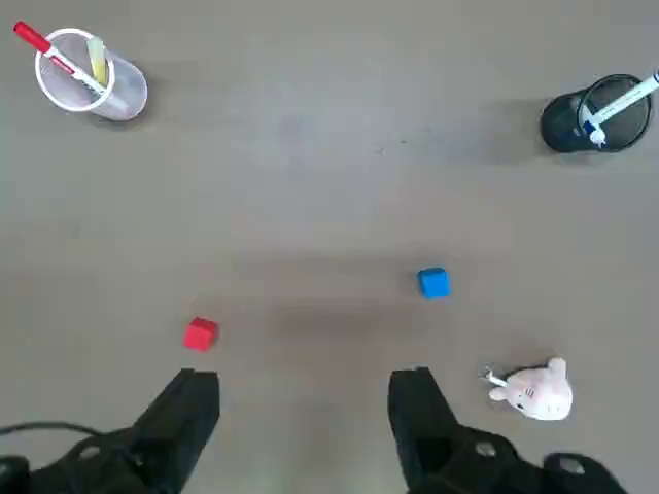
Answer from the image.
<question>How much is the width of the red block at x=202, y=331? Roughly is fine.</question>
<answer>4 centimeters</answer>
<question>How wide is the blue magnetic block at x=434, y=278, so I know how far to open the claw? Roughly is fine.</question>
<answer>4 centimeters</answer>
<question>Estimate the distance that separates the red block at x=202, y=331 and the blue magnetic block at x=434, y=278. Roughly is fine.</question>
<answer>34 centimeters</answer>
